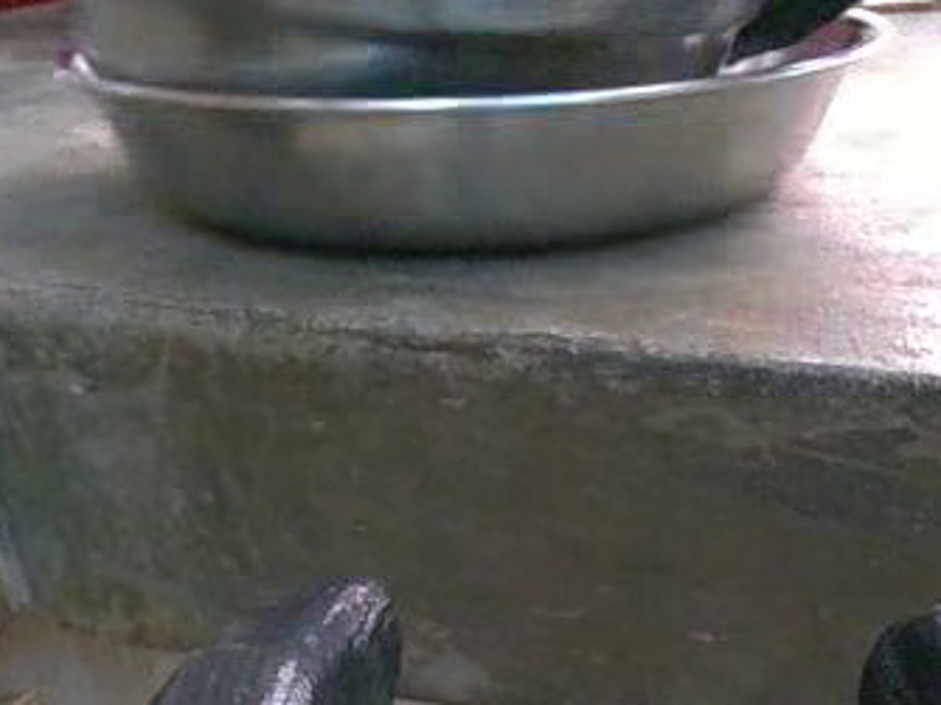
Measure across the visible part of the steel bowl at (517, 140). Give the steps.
Physical size ≈ 13.7 cm
Opposite edges: (129, 161), (819, 124)
Size in pixels = √((819 - 129)² + (161 - 124)²) = 691 px
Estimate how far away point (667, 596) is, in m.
0.187
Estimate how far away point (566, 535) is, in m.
0.187
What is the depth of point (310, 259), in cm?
21.2
